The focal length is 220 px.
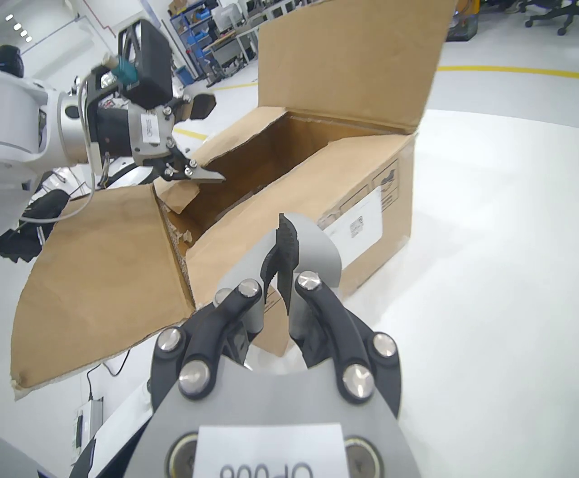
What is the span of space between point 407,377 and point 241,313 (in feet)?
0.744

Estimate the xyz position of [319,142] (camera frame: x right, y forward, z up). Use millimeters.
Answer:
(55, 318, 130)

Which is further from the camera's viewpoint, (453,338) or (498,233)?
(498,233)

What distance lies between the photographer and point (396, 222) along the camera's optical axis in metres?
0.248

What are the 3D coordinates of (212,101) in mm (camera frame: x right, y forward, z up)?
(-101, 315, 191)

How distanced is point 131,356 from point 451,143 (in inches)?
62.28

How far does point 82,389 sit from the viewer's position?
3.551 ft

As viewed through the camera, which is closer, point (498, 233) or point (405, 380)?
point (405, 380)

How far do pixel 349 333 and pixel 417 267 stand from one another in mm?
254

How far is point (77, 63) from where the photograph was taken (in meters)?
4.842

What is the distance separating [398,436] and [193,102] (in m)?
0.363

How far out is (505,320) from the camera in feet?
0.658

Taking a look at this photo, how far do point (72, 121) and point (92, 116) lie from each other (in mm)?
20

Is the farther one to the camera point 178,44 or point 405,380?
point 178,44

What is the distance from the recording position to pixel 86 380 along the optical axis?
1.116 metres

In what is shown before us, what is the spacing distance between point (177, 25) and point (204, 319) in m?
6.452

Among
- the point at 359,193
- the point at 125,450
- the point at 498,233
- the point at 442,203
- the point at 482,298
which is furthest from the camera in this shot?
the point at 125,450

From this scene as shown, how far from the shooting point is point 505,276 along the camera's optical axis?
223 millimetres

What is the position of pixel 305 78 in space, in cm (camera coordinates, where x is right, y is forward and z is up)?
(3.3, 29.3, 21.0)

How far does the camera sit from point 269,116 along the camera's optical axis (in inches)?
13.14

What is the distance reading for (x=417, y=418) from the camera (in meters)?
0.186

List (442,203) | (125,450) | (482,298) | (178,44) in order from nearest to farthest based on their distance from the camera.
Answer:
(482,298) → (442,203) → (125,450) → (178,44)

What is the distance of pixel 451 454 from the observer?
0.160 meters
